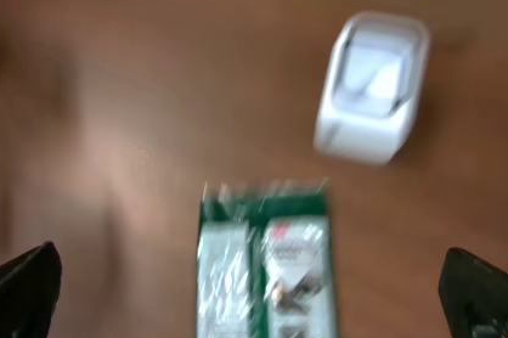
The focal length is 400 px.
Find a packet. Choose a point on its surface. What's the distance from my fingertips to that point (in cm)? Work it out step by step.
Where the fingertips would meet: pixel (249, 266), depth ≈ 9.5 cm
Packet: pixel (266, 281), depth ≈ 38.6 cm
Forward = object depth - fingertip depth = 38.6 - 9.5 = 29.1 cm
Right of the fingertips ≈ 1.6 cm
Down from the fingertips ≈ 12.2 cm
Distance = sqrt(forward^2 + right^2 + down^2) = sqrt(29.1^2 + 1.6^2 + 12.2^2) = 31.6 cm
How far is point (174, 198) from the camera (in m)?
0.441
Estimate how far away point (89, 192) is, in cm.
45.4
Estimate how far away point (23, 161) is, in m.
0.482
